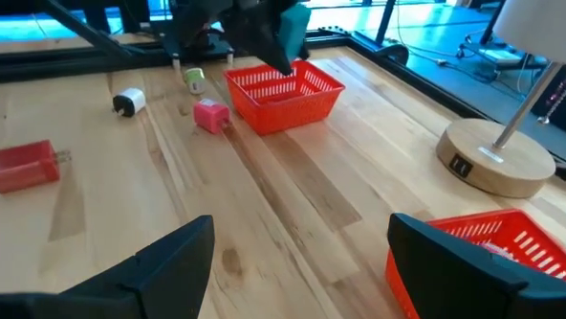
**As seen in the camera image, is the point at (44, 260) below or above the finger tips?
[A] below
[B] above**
A

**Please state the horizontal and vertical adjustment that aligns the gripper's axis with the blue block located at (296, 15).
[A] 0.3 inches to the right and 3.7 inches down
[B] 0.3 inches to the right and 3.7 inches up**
B

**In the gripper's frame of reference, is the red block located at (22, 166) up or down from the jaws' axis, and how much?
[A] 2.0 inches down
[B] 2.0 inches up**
A

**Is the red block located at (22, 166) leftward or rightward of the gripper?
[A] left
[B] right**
A

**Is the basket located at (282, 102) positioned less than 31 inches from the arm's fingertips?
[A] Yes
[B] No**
A

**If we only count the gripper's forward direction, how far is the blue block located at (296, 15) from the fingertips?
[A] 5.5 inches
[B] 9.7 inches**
B

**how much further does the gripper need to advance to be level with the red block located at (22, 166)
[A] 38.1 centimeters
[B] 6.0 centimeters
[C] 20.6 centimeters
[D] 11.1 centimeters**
C

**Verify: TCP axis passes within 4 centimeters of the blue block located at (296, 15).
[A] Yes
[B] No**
B

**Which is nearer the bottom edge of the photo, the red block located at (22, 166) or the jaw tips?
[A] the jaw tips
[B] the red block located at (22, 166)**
A

